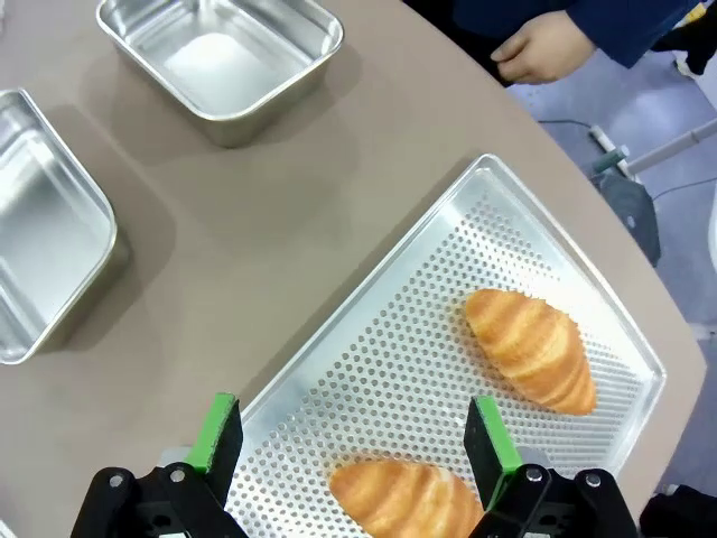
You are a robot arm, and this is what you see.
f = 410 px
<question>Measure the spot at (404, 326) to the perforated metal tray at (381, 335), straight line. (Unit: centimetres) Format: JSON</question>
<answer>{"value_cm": 1.9}</answer>
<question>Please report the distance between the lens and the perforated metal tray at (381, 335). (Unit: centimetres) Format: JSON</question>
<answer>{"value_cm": 28.4}</answer>
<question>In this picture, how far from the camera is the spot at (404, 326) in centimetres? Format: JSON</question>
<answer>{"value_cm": 28.8}</answer>
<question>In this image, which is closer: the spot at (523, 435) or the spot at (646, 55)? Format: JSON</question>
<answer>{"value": "spot at (523, 435)"}</answer>
